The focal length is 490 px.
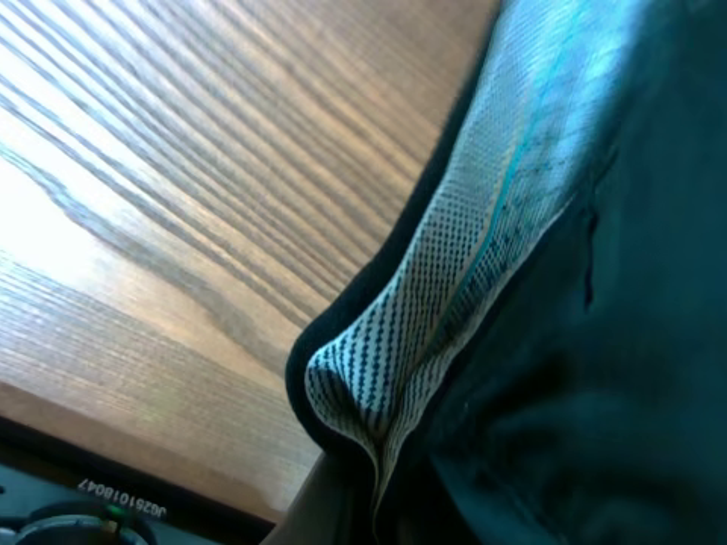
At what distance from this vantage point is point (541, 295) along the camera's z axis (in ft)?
0.700

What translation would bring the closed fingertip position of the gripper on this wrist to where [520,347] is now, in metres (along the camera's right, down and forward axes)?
(0.067, -0.001, 0.120)

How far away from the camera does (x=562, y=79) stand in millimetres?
194

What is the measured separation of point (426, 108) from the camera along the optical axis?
0.667 ft

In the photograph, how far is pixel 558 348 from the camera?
221 millimetres

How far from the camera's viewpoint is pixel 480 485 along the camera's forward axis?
0.715ft

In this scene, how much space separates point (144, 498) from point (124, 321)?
9.8 cm

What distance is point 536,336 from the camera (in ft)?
0.711

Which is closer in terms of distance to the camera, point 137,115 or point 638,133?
point 137,115

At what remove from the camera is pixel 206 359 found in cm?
24.3

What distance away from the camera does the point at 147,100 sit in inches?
7.47

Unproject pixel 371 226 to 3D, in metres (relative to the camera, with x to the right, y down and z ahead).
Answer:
(0.004, -0.021, 0.223)

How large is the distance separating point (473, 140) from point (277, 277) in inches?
4.16

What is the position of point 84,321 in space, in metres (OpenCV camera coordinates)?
(-0.127, 0.022, 0.227)

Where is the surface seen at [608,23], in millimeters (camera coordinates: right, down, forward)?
(98, -100, 193)

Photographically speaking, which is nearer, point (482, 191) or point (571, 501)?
point (482, 191)

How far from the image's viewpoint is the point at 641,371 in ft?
0.759

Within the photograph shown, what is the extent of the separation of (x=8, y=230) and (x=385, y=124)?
0.530 ft

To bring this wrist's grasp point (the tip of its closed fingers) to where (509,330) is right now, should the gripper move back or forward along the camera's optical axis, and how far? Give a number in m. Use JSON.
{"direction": "forward", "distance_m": 0.115}

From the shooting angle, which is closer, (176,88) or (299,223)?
(176,88)

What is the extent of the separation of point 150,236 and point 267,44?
0.093 m

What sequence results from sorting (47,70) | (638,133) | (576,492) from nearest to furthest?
(47,70), (638,133), (576,492)

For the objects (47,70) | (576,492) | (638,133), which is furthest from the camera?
(576,492)

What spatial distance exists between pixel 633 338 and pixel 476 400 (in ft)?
0.276

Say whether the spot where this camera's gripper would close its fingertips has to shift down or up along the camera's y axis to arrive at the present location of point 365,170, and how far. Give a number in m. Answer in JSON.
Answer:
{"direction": "up", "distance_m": 0.078}

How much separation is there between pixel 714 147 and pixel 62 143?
277mm

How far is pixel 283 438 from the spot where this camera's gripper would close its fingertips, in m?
0.190
